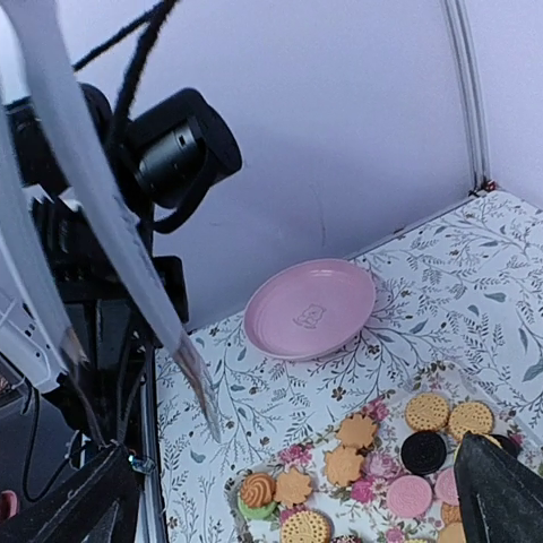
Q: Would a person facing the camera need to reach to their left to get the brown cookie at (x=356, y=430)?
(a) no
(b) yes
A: b
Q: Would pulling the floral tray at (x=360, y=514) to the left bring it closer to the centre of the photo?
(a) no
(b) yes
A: b
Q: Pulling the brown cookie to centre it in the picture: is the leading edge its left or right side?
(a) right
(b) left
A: b
